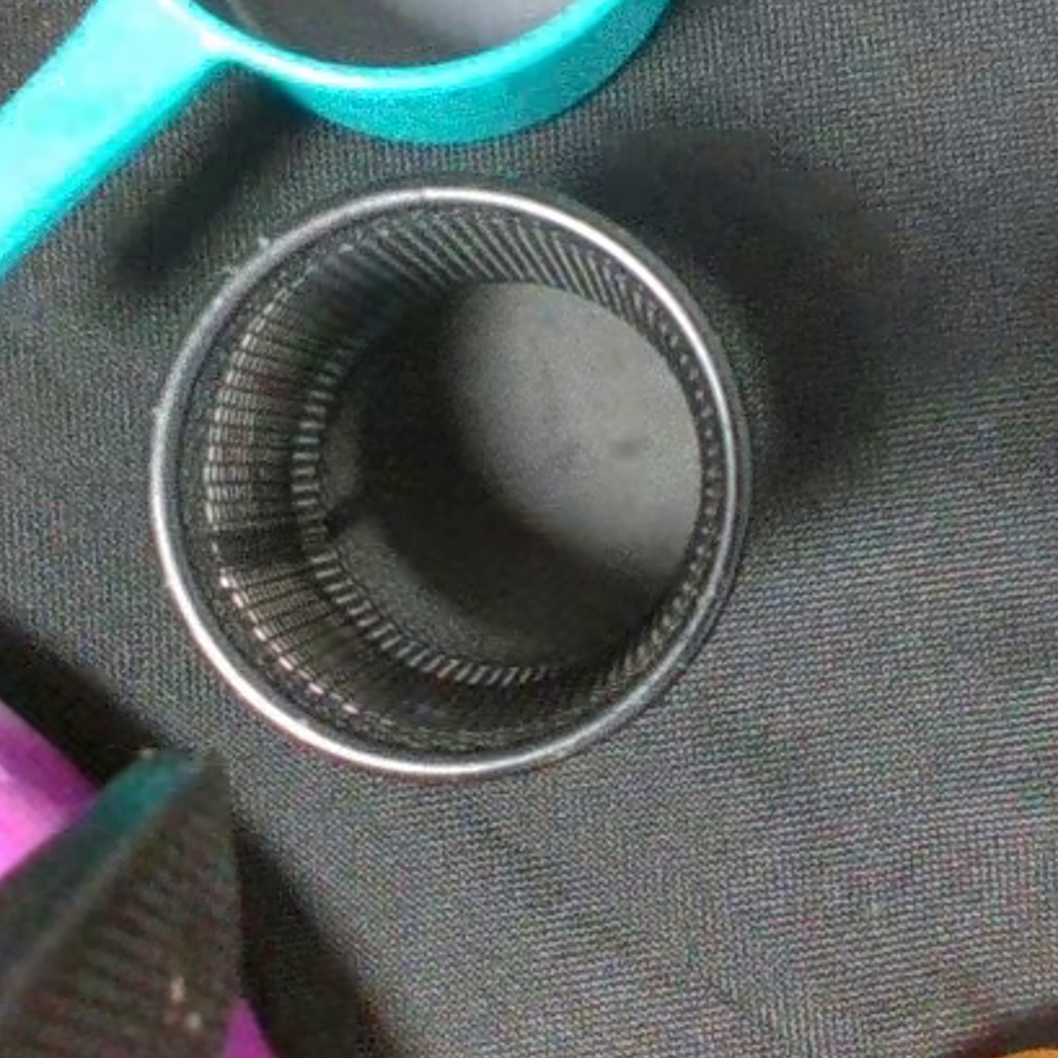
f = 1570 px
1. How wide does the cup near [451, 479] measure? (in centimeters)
8.9 cm
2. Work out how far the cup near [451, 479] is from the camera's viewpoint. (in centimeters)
31.6 cm
